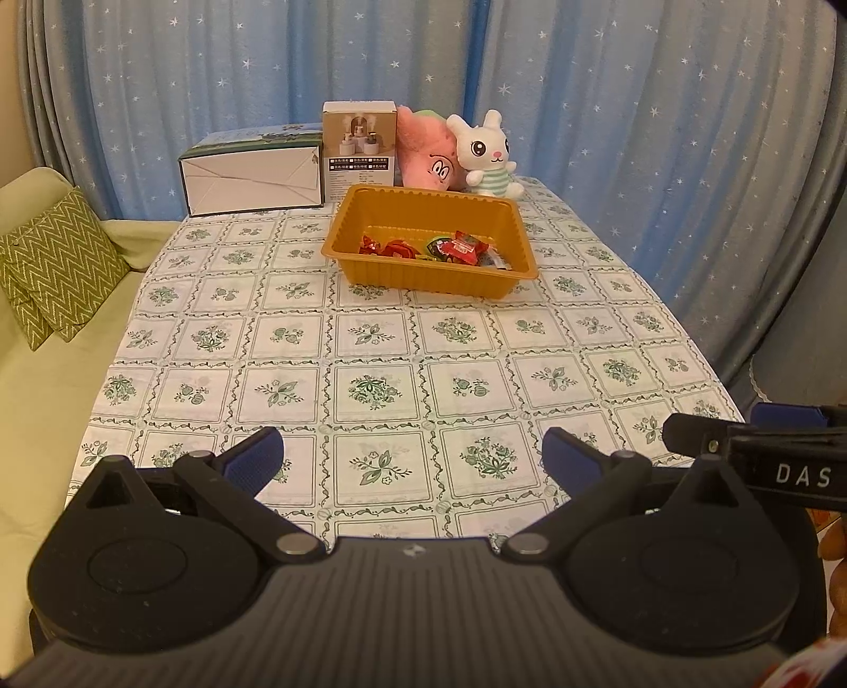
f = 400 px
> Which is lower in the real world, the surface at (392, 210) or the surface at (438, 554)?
The surface at (392, 210).
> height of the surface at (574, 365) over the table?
0 mm.
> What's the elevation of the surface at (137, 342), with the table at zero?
0 mm.
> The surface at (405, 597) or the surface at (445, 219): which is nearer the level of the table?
The surface at (445, 219).
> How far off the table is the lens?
319 mm.
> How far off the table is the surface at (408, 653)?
263 mm.
